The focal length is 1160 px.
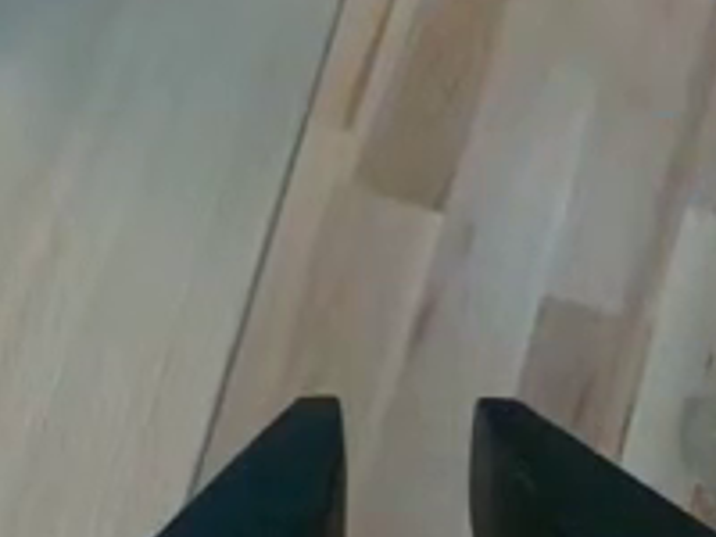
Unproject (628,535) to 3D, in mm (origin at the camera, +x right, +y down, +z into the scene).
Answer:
(18, 18, 77)

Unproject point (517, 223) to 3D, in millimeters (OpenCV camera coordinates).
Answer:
(61, -17, 452)

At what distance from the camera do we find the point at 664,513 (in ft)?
0.262

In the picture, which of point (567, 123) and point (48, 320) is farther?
point (567, 123)

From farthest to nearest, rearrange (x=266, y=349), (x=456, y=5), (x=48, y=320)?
(x=456, y=5), (x=266, y=349), (x=48, y=320)

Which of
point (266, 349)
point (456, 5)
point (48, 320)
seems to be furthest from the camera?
point (456, 5)

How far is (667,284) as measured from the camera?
1.465 feet

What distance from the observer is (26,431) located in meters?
0.286

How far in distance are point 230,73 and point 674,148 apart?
218 millimetres

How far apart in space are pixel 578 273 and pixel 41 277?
8.85 inches

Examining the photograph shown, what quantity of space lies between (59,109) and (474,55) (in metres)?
0.210

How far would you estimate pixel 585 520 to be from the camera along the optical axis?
79 mm

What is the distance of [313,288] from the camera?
0.445m

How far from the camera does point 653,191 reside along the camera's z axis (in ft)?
1.493

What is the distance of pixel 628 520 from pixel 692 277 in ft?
1.260

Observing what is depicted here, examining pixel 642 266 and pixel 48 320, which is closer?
pixel 48 320

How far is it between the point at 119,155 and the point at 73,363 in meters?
0.056

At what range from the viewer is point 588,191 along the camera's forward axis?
455 mm

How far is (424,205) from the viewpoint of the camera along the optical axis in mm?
453

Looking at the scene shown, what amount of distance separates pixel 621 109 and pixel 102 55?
23.1 centimetres

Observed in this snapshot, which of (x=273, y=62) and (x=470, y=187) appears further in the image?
(x=470, y=187)

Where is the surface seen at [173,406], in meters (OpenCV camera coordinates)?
(-0.046, 0.034, 0.288)

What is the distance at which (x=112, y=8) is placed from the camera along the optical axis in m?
0.312
